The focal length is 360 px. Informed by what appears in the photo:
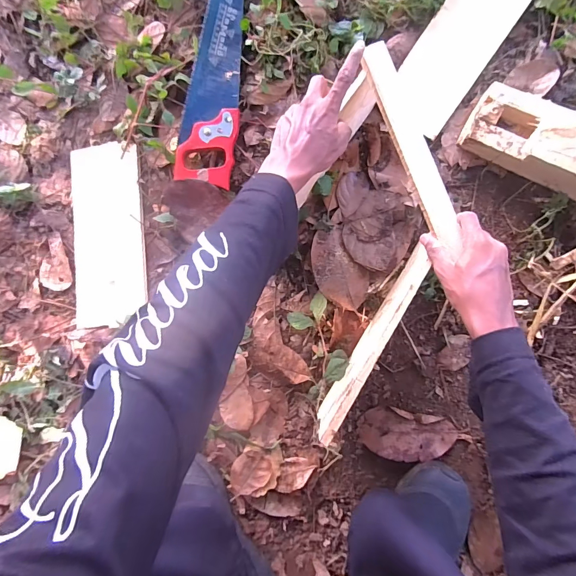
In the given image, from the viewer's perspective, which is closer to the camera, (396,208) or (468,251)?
(468,251)

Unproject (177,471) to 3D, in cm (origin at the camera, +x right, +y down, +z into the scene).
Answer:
(-7.1, 11.9, 25.1)

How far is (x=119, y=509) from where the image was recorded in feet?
0.67

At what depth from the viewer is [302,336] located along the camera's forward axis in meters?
0.57

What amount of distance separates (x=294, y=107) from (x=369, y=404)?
44.4 cm

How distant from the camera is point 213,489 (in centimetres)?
56.4

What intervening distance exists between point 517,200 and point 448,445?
38.0cm

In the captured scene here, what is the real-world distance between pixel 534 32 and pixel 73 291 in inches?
33.70

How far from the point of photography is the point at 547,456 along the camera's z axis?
29.9 centimetres

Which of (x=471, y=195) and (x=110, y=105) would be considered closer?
(x=471, y=195)

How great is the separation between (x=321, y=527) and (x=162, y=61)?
0.78 metres

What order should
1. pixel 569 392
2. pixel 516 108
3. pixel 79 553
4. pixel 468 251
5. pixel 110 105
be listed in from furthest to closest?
pixel 110 105
pixel 569 392
pixel 516 108
pixel 468 251
pixel 79 553

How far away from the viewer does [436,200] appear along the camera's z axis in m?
0.41

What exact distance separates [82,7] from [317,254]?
2.151 feet

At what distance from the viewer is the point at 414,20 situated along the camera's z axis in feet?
1.70

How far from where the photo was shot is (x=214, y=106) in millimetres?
568

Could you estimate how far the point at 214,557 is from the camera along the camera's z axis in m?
0.47

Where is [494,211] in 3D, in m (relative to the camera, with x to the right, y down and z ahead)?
(0.320, -0.118, 0.516)

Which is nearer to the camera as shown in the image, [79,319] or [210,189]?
[210,189]

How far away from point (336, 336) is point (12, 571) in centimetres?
41.0

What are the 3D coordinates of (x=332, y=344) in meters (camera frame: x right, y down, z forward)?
(0.071, 0.082, 0.548)

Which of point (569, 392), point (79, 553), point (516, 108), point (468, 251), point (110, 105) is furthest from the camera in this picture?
point (110, 105)
